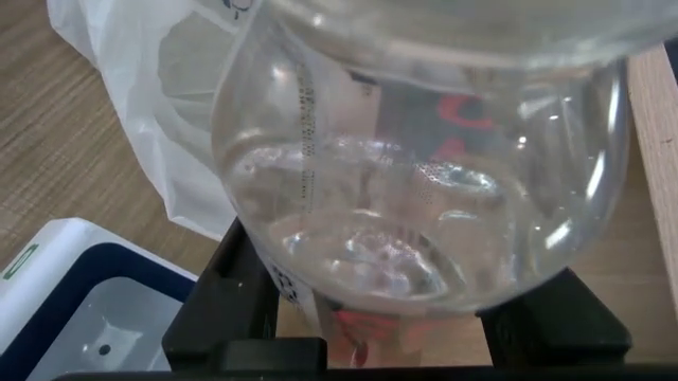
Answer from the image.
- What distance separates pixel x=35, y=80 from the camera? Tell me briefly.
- From the viewpoint of this photo, pixel x=35, y=80 is 19.0 centimetres away.
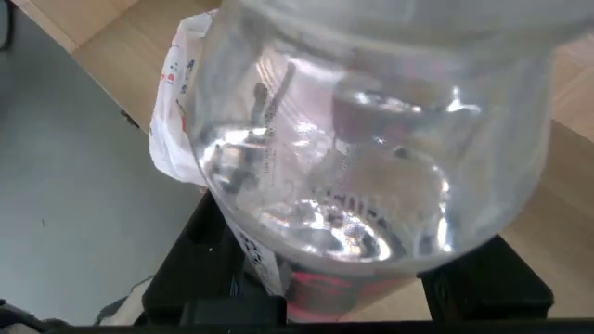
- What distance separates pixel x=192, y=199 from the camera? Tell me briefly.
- From the viewpoint of this photo, pixel x=192, y=199 is 118.4 centimetres away.
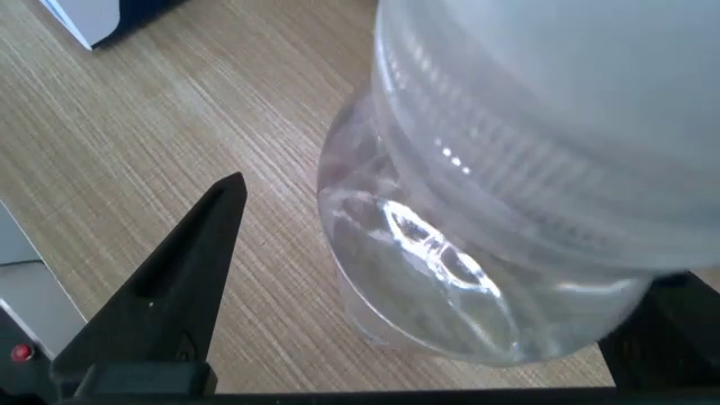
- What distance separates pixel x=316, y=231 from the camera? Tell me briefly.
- From the viewpoint of this photo, pixel x=316, y=231 is 22.1 centimetres away.
